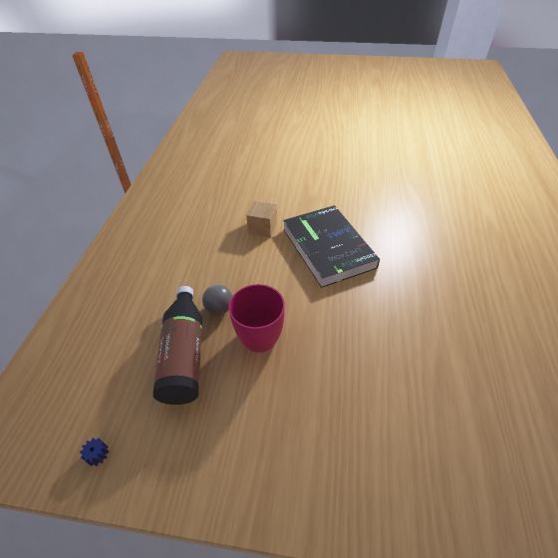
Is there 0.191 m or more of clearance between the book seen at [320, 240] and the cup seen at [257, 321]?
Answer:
no
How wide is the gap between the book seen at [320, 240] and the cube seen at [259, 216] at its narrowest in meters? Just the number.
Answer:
0.020
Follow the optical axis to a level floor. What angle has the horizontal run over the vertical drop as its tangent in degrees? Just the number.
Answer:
42
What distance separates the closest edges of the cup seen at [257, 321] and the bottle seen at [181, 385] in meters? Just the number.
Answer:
0.057
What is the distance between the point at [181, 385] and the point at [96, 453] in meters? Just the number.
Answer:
0.147
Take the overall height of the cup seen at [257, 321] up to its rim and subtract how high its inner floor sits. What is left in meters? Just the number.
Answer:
0.089
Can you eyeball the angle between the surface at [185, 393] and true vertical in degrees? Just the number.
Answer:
0
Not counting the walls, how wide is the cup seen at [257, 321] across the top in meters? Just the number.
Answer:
0.084
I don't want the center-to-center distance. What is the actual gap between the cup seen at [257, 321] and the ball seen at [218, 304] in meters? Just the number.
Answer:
0.032
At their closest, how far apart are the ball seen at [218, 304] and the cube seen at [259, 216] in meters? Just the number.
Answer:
0.187
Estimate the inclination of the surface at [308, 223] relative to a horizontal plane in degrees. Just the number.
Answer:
0
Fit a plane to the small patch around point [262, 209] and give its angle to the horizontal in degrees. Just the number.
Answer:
0
